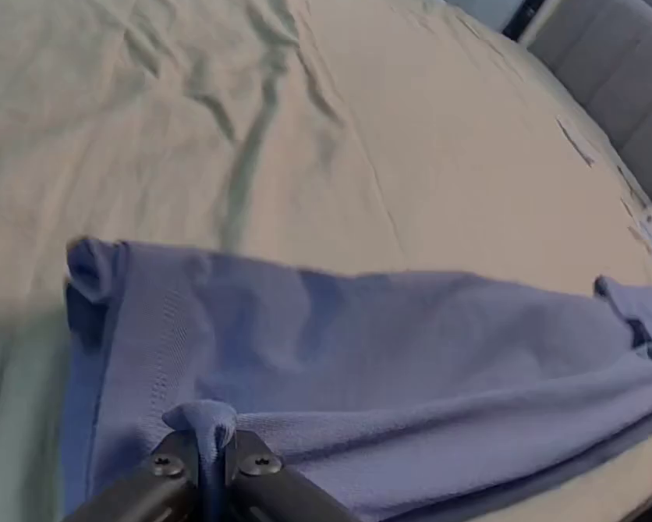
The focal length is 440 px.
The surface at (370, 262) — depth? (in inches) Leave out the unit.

10.2

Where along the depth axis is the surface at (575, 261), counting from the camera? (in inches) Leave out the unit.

17.2

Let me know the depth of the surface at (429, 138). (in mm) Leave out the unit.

408

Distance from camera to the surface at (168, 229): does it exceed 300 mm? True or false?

False.

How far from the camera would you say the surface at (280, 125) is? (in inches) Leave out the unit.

11.7

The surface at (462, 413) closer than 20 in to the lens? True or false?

True.

